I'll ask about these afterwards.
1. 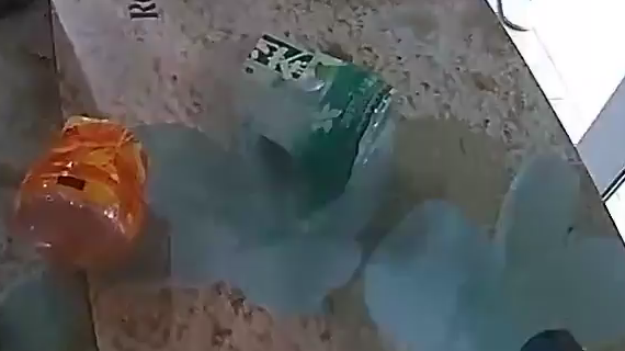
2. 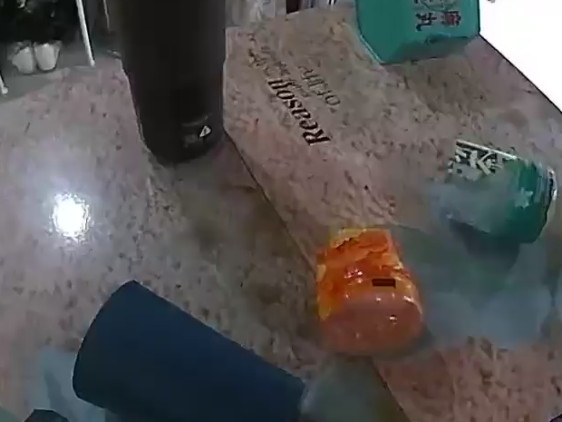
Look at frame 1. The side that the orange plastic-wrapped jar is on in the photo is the left.
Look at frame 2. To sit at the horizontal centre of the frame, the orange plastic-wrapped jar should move left.
